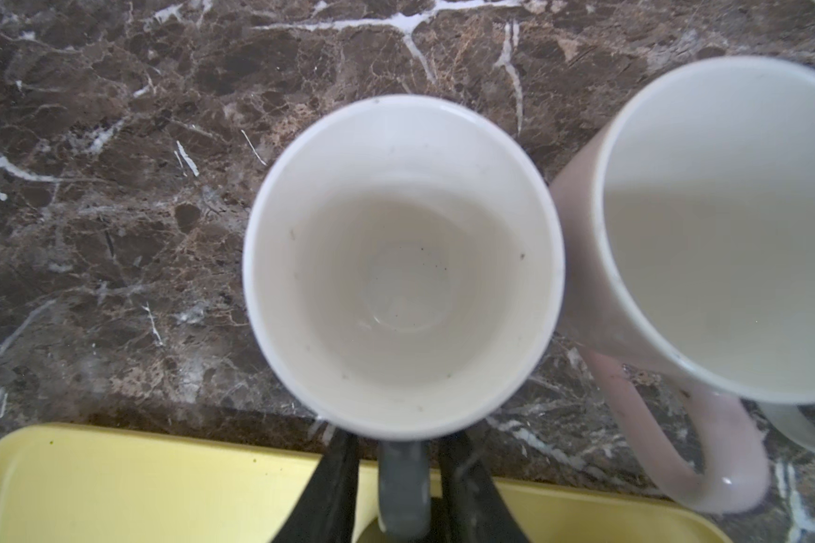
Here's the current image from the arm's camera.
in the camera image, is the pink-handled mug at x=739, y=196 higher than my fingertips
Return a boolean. True.
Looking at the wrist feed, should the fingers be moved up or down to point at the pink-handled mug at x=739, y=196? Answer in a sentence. In the camera picture, the jaws need to travel toward the pink-handled mug by going up.
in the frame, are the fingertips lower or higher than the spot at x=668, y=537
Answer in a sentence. In the frame, the fingertips appear higher than the spot at x=668, y=537.
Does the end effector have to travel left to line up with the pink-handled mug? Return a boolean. false
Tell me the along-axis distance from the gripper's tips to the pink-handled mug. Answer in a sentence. Along where the gripper points, the separation between its tips and the pink-handled mug is 1.6 inches.
